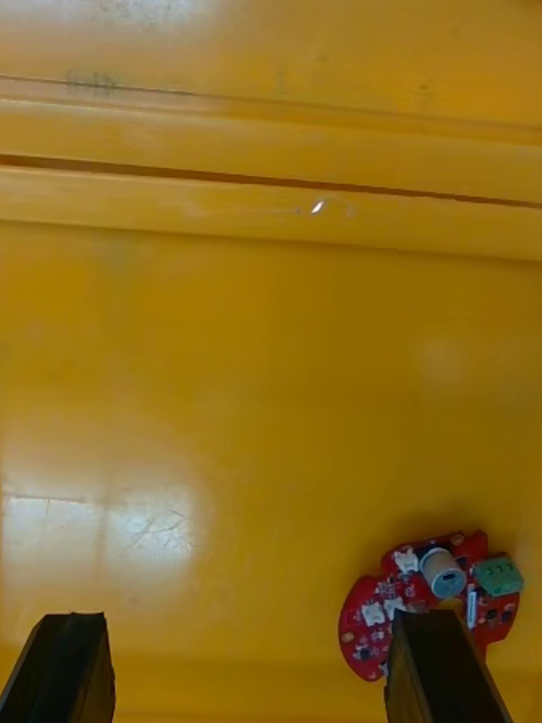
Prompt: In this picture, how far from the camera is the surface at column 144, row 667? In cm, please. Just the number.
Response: 32

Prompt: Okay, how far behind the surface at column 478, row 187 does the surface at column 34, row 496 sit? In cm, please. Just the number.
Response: 11

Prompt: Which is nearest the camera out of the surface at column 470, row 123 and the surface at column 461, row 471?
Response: surface at column 470, row 123

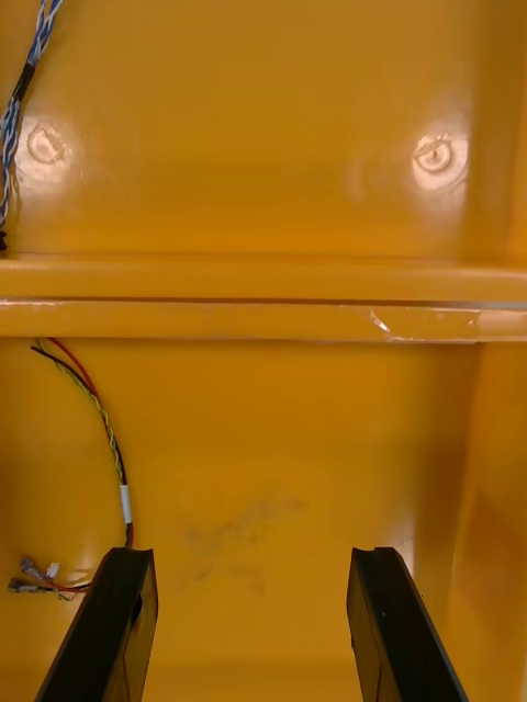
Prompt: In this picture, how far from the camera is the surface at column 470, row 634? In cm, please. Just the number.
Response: 26

